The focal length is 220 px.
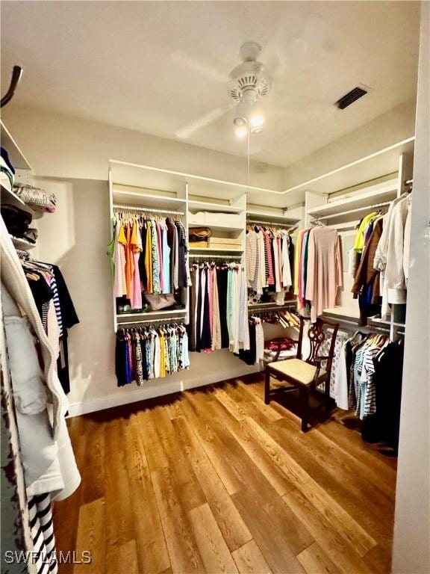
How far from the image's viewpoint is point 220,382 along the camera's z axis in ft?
9.20

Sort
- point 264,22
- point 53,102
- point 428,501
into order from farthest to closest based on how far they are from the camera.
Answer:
1. point 53,102
2. point 264,22
3. point 428,501

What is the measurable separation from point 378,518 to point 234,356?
1845 millimetres

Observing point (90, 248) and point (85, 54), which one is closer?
point (85, 54)

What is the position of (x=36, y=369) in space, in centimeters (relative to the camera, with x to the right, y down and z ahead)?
(-47, 22, 59)

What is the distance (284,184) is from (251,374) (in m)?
2.66

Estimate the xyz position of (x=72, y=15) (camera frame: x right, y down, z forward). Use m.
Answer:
(-0.77, -1.47, 1.21)

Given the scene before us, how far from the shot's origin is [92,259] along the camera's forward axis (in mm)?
2197

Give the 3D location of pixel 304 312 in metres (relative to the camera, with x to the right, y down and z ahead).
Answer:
(1.02, 0.30, 2.55)

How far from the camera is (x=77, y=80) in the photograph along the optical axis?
1.64 m

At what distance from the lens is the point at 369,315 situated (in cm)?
197

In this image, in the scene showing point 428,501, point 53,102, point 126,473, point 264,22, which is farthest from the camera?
point 53,102

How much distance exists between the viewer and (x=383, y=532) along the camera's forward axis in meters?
1.20

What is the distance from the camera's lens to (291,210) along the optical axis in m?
3.07

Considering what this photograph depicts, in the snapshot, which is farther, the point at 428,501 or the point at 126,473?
the point at 126,473

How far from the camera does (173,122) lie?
2119mm

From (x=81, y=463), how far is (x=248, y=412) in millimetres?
1426

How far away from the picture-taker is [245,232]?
8.52 feet

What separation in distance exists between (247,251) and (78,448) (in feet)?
7.83

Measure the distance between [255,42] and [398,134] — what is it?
148 centimetres

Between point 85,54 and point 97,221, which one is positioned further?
point 97,221

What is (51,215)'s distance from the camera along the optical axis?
6.66 ft

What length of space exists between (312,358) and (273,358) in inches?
16.8
